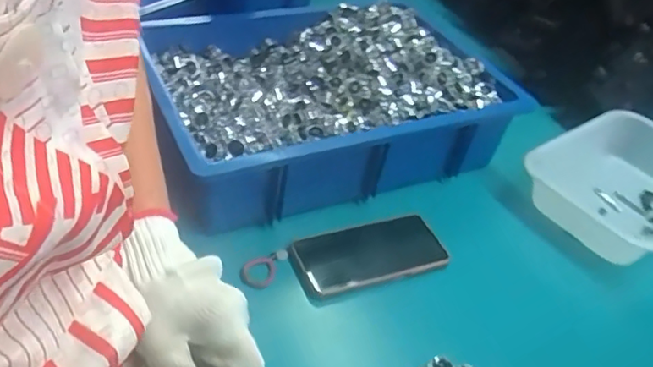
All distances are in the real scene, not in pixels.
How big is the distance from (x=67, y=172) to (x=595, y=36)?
1018 millimetres

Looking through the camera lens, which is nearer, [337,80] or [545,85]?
[337,80]

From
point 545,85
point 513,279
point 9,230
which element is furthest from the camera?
point 545,85

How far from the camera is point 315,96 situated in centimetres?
82.2

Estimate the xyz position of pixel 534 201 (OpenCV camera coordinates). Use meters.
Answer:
(0.277, 0.024, 0.809)

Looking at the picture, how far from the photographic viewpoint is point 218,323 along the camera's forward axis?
36.9cm

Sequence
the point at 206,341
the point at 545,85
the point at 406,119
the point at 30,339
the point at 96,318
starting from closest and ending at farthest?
the point at 30,339 < the point at 96,318 < the point at 206,341 < the point at 406,119 < the point at 545,85

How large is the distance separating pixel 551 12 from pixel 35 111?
3.329 feet

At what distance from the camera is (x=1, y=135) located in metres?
0.228

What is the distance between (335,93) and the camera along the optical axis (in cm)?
82.1

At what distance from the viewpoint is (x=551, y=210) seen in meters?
0.784

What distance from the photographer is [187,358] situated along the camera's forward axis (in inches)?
14.52

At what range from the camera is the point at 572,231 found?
2.536ft

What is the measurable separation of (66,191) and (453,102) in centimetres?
60.4

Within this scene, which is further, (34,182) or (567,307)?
(567,307)

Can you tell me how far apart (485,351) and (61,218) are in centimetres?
75.8

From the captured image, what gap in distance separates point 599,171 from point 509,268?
0.206 meters

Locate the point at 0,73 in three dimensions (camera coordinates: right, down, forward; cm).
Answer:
(-12.0, -4.1, 21.0)

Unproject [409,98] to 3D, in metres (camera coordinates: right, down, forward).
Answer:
(0.109, -0.112, 0.781)

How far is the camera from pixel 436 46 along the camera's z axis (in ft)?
2.969

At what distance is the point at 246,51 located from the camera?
0.890 meters

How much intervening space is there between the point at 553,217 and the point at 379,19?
395 millimetres

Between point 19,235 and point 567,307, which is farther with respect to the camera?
point 567,307
